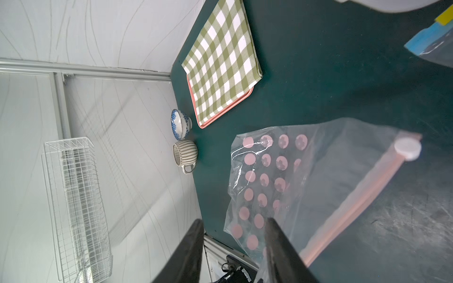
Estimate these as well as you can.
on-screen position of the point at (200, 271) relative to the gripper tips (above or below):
below
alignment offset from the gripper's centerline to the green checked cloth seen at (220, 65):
0.032 metres left; 0.060 metres up
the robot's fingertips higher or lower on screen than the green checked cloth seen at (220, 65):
lower
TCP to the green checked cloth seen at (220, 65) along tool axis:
0.413 metres
